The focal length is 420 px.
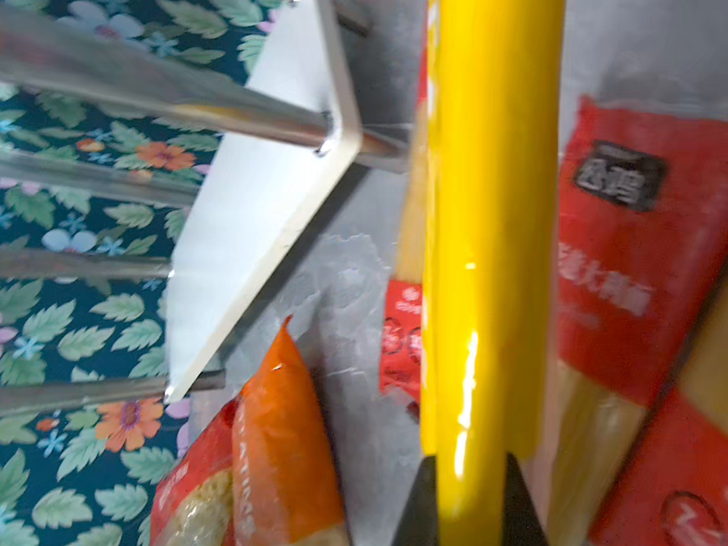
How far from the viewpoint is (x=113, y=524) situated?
804 mm

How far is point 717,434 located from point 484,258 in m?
0.12

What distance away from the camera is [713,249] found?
0.12 metres

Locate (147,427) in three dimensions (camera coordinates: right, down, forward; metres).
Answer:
(-0.349, 0.240, 0.854)

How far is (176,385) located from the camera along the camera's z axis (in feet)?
1.98

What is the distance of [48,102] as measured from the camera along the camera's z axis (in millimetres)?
719

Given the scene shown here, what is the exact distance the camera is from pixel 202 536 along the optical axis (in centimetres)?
51.1

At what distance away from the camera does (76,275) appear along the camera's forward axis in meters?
0.66

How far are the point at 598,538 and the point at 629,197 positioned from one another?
0.422 feet

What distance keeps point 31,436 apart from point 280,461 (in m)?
0.60

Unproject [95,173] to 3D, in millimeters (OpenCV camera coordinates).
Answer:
(-461, -174, 883)

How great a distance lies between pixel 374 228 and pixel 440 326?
0.29 meters

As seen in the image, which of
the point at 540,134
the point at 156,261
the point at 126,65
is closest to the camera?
the point at 540,134

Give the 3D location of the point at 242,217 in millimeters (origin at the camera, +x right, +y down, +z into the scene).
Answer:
(-107, -51, 435)

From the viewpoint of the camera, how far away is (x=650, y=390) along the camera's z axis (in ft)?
0.47

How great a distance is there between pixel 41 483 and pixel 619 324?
2.889ft

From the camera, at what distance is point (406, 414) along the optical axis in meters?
0.30

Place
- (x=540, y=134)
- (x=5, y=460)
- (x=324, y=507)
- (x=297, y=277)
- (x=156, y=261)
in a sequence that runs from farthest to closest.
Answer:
(x=5, y=460), (x=156, y=261), (x=297, y=277), (x=324, y=507), (x=540, y=134)

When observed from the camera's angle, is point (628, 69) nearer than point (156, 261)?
Yes

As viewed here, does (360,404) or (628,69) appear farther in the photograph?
(360,404)

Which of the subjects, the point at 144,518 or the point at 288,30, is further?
the point at 144,518

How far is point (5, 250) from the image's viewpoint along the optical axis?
0.62m

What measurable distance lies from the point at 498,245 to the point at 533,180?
11mm
